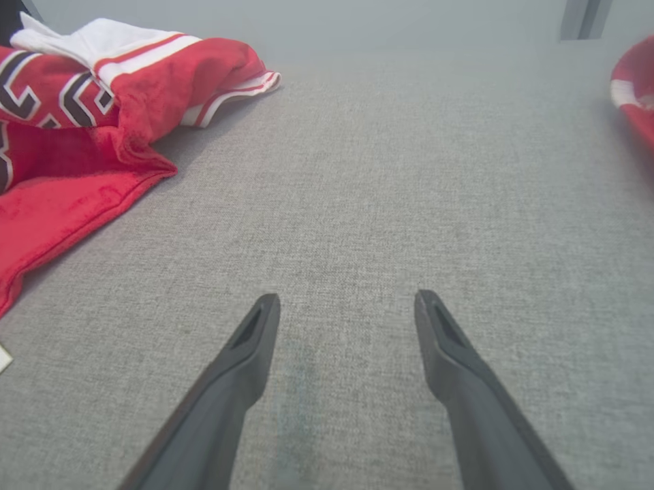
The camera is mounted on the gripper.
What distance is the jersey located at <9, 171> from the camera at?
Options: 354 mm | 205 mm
205 mm
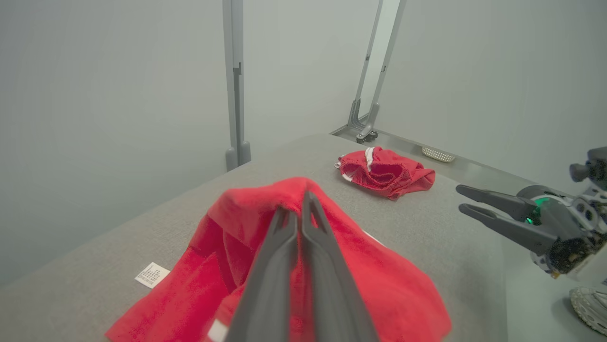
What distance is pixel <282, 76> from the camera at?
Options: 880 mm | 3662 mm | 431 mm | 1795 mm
880 mm
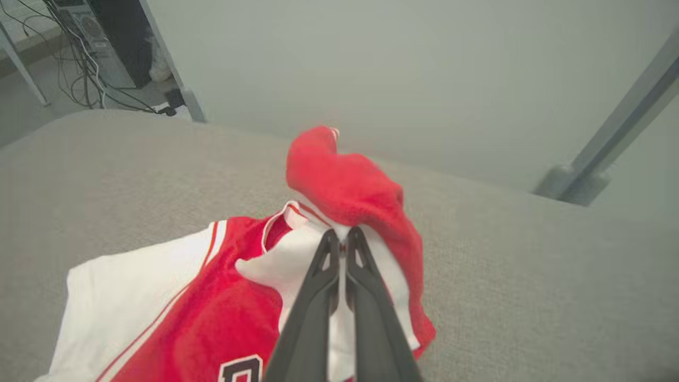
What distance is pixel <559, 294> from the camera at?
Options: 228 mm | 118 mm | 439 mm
228 mm
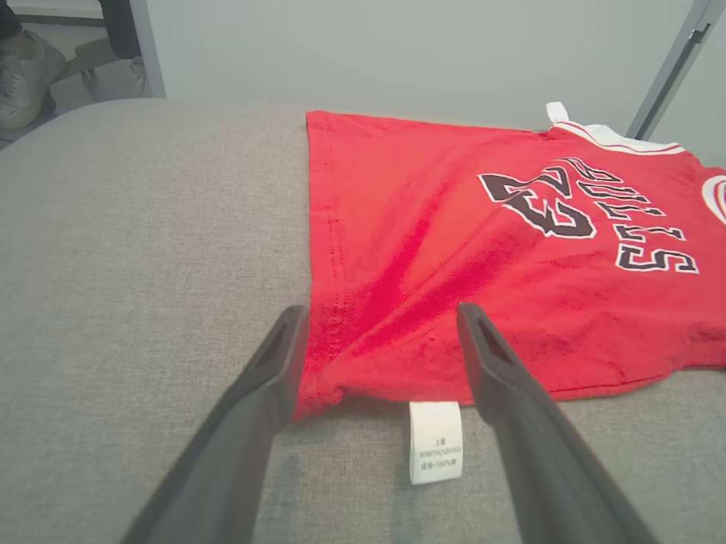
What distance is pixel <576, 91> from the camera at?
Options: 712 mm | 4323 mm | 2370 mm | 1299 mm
712 mm
